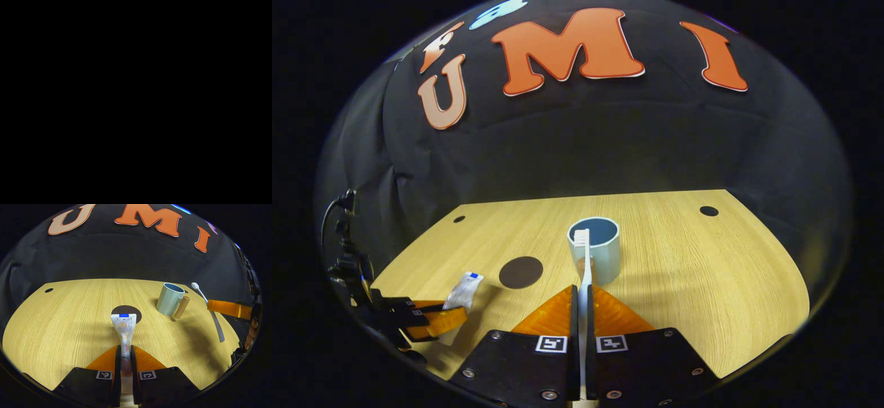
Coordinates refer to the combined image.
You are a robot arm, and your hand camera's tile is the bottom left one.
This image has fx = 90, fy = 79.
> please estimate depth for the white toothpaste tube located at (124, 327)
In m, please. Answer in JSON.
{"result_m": 0.140}
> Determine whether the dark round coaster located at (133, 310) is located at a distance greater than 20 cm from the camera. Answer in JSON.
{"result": true}
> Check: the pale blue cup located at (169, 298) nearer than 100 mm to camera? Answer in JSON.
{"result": false}
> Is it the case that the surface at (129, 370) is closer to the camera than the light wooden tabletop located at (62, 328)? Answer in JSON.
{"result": true}
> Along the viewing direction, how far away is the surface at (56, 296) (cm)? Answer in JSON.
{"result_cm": 27.7}
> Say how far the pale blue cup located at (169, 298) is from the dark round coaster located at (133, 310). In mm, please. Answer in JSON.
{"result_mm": 118}
